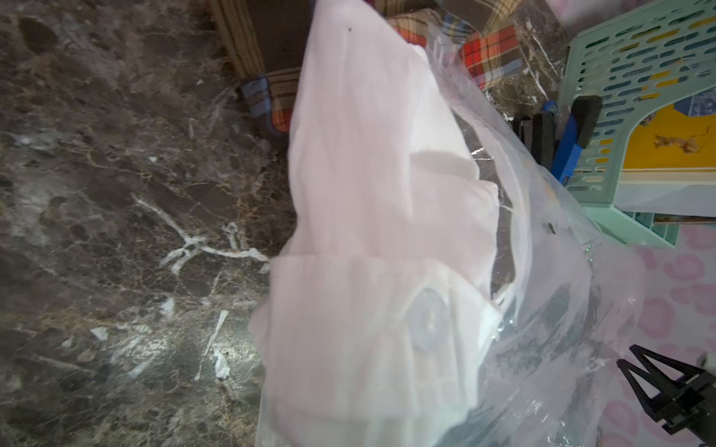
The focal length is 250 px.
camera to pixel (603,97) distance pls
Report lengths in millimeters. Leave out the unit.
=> 360
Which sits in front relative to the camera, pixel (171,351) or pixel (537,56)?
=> pixel (171,351)
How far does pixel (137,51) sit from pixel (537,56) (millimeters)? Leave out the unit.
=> 486
